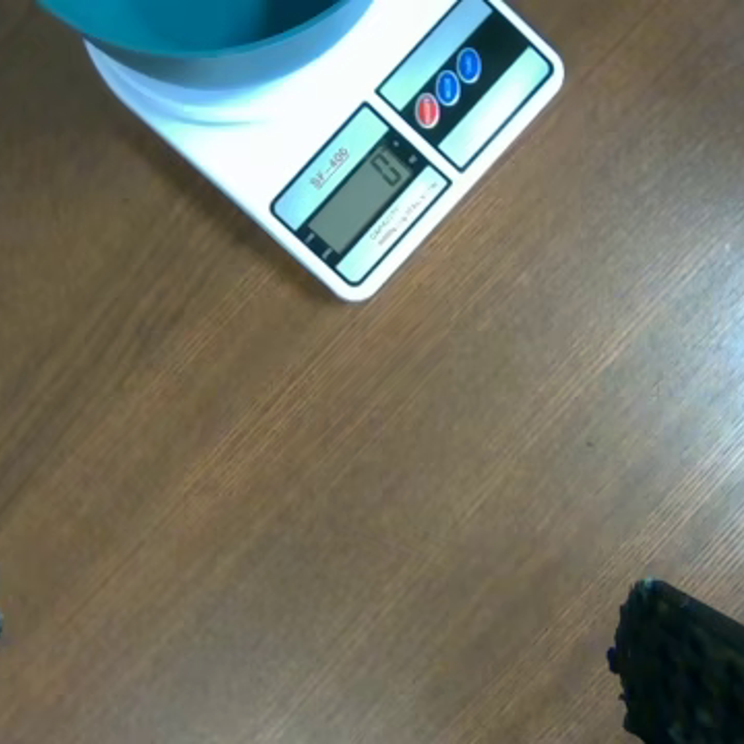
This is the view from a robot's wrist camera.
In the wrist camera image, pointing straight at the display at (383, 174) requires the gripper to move up.
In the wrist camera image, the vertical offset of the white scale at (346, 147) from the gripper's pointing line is 2.9 cm up.
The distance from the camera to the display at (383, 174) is 31.0 cm.
